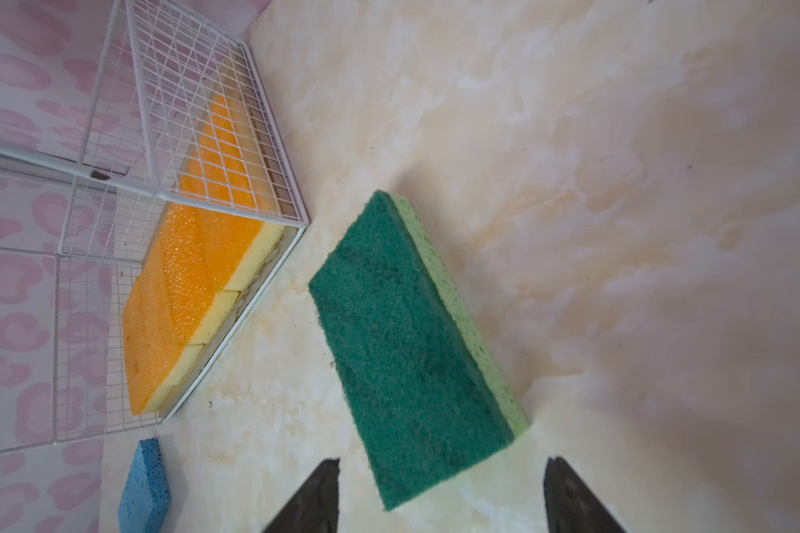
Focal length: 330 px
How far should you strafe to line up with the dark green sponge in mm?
Left by 11 mm.
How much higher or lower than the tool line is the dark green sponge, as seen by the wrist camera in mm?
Up by 3 mm.
